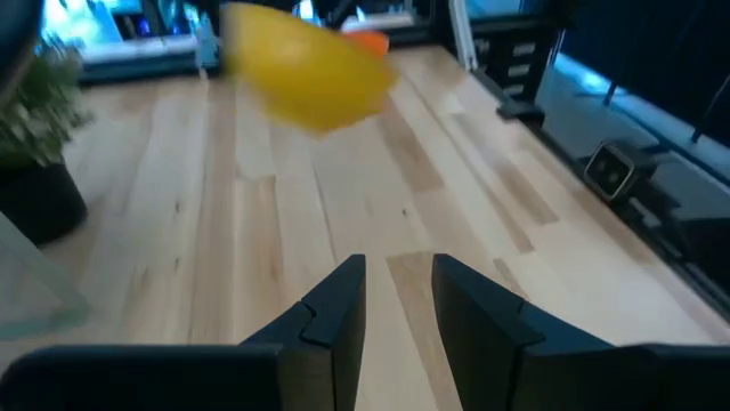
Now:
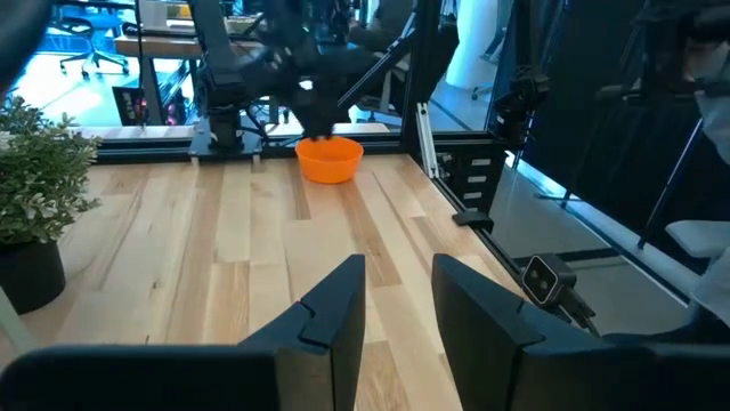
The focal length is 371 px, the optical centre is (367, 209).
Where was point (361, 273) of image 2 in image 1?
on the gripper
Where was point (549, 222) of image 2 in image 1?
[592, 120]
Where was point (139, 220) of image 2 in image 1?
[153, 142]
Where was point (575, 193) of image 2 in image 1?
[622, 86]
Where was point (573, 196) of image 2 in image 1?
[618, 91]
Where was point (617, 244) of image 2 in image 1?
[667, 140]
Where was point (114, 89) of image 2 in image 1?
[113, 14]
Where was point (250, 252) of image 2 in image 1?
[275, 166]
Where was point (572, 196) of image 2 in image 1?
[616, 91]
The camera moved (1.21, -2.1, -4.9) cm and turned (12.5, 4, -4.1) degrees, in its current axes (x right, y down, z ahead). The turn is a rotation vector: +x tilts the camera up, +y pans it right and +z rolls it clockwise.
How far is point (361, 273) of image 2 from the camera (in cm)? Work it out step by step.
Match in image 1: it moves with the camera, so can't triangulate
Depth by eye ≈ 9.2 cm
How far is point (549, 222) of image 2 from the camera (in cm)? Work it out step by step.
Match in image 1: (592, 120)
Lens distortion: small
Without the rotation = (592, 120) rotated by (-12.5, -4, 4.1) degrees = (556, 219)
Disparity in x = 556 - 549 = 7 px, too small to triangulate
Depth by eye ≈ 226.3 cm
